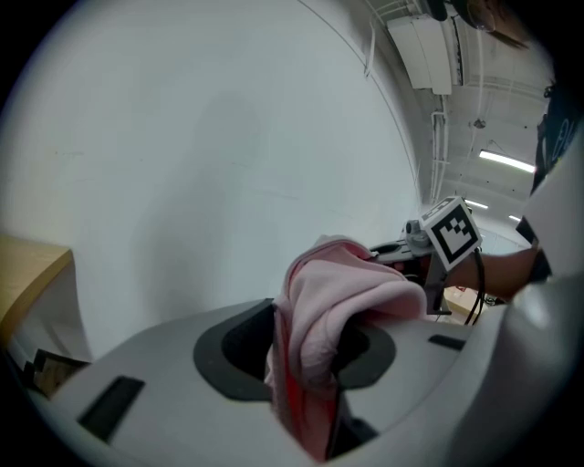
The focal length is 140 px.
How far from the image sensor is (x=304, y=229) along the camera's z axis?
647 mm

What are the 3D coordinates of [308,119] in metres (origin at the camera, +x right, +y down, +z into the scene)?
(0.070, -0.474, 0.482)

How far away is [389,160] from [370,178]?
18.03 inches

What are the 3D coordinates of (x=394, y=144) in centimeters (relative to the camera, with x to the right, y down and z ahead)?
(105.5, -90.5, 107.8)

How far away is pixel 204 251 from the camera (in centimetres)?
40.6

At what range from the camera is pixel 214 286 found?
45.6 centimetres

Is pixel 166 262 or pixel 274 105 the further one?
pixel 274 105

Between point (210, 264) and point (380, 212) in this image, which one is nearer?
point (210, 264)

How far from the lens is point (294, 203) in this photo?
1.873ft

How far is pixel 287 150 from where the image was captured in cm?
47.9

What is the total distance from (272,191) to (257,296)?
46.7 centimetres

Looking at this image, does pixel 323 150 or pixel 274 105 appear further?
pixel 323 150

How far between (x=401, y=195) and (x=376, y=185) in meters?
1.06

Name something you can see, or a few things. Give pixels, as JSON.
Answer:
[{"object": "pink garment", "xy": [338, 301]}]

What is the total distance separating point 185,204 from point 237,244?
216 millimetres

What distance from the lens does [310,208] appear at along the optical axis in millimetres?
635

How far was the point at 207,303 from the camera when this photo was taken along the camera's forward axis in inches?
17.79

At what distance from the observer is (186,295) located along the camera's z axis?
395 millimetres
